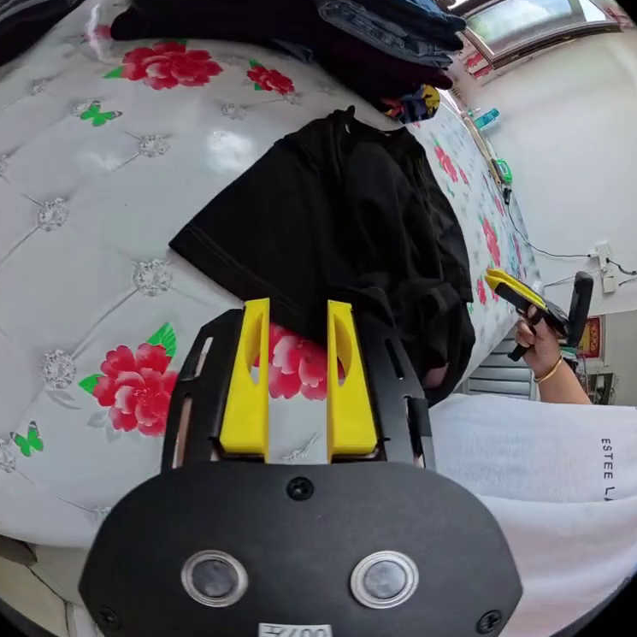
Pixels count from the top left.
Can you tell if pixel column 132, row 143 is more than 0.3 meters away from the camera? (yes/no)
no
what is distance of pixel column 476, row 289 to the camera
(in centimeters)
54.9 centimeters
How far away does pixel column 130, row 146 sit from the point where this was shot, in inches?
5.9 inches
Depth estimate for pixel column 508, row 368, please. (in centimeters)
140.6 centimeters
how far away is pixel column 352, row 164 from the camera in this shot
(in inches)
10.6 inches
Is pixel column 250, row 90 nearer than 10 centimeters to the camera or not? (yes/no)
no
